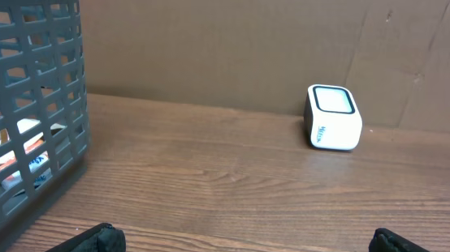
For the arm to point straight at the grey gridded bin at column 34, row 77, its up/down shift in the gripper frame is 2.4 centimeters up.
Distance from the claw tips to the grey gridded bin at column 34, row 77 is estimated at 25.8 centimeters.
